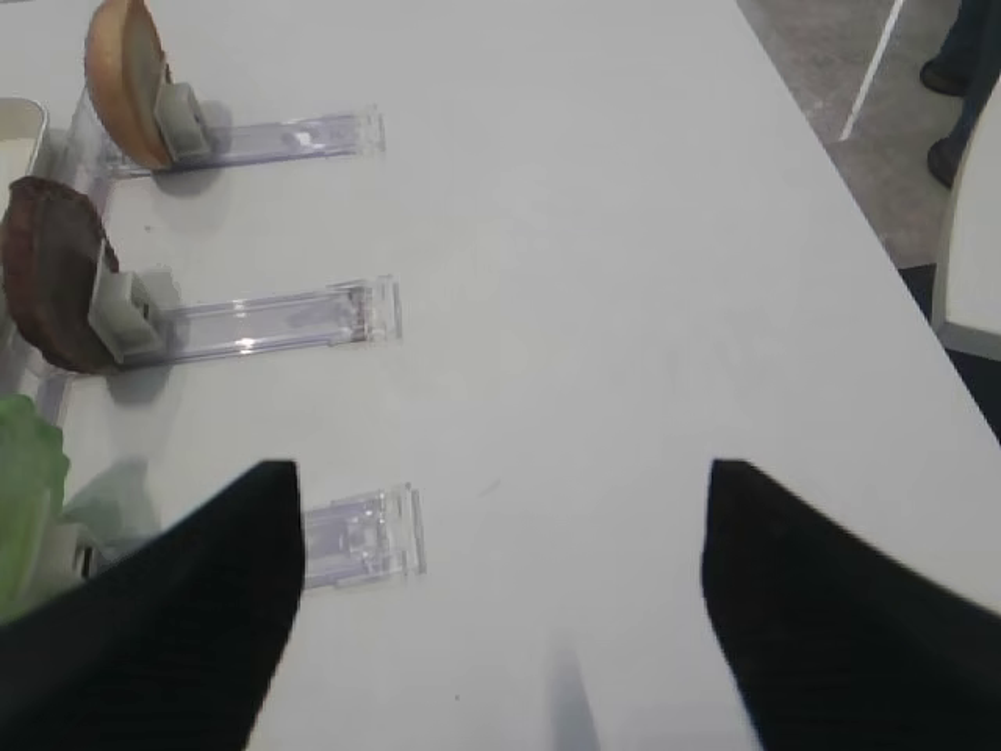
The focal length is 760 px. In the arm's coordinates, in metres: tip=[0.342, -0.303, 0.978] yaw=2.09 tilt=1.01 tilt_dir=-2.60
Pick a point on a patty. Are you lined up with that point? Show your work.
Patty: at (47, 298)
Spot straight below the gripper: (517, 743)
Offset right in the image ≈ -0.195 m
Offset up in the image ≈ 0.157 m
Image right, in the arm's axes = (cos(yaw), sin(yaw)) = (cos(2.09), sin(2.09)) = (-0.496, 0.868)
Image up, in the arm's axes = (-sin(yaw), cos(yaw)) = (-0.868, -0.496)
Move = offset right · image right + offset up · image up = -0.195 · (-0.496, 0.868) + 0.157 · (-0.868, -0.496) = (-0.040, -0.247) m
Target = tip + move = (0.342, -0.303) + (-0.040, -0.247) = (0.302, -0.550) m
Length of the move = √((-0.040)² + (-0.247)²) = 0.250 m
Lined up (within 0.02 m)? 0.250 ≥ 0.02, so no
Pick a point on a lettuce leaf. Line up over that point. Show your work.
Lettuce leaf: at (24, 485)
Spot straight below the gripper: (517, 743)
Offset right in the image ≈ -0.184 m
Offset up in the image ≈ 0.079 m
Image right, in the arm's axes = (cos(yaw), sin(yaw)) = (cos(2.09), sin(2.09)) = (-0.496, 0.868)
Image up, in the arm's axes = (-sin(yaw), cos(yaw)) = (-0.868, -0.496)
Move = offset right · image right + offset up · image up = -0.184 · (-0.496, 0.868) + 0.079 · (-0.868, -0.496) = (0.023, -0.199) m
Target = tip + move = (0.342, -0.303) + (0.023, -0.199) = (0.365, -0.502) m
Length of the move = √(0.023² + (-0.199)²) = 0.200 m
Lined up already (within 0.02 m)? 0.200 ≥ 0.02, so no
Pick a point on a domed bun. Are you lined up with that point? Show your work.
Domed bun: at (127, 79)
Spot straight below the gripper: (517, 743)
Offset right in the image ≈ -0.203 m
Offset up in the image ≈ 0.305 m
Image right, in the arm's axes = (cos(yaw), sin(yaw)) = (cos(2.09), sin(2.09)) = (-0.496, 0.868)
Image up, in the arm's axes = (-sin(yaw), cos(yaw)) = (-0.868, -0.496)
Move = offset right · image right + offset up · image up = -0.203 · (-0.496, 0.868) + 0.305 · (-0.868, -0.496) = (-0.164, -0.327) m
Target = tip + move = (0.342, -0.303) + (-0.164, -0.327) = (0.178, -0.630) m
Length of the move = √((-0.164)² + (-0.327)²) = 0.366 m
Lined up (within 0.02 m)? 0.366 ≥ 0.02, so no
